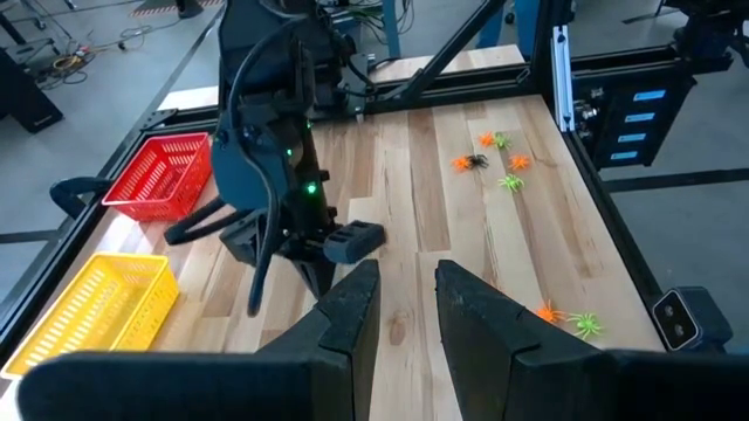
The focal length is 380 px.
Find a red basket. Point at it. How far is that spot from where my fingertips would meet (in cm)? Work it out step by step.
Where the fingertips would meet: pixel (412, 280), depth: about 11.0 cm
Red basket: pixel (142, 186), depth: about 60.7 cm
Ahead = object depth - fingertip depth = 60.7 - 11.0 = 49.7 cm
Right of the fingertips: about -38.8 cm
Down from the fingertips: about -6.3 cm
Straight-line distance = sqrt(ahead^2 + right^2 + down^2) = sqrt(49.7^2 + (-38.8)^2 + (-6.3)^2) = 63.4 cm
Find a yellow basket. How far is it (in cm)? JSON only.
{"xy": [105, 316], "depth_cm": 46.8}
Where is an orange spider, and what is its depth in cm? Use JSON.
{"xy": [519, 159], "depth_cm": 54.4}
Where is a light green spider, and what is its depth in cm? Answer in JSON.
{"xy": [589, 326], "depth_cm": 37.4}
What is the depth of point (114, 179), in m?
0.623
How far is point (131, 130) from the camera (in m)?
2.511
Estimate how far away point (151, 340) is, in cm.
44.1
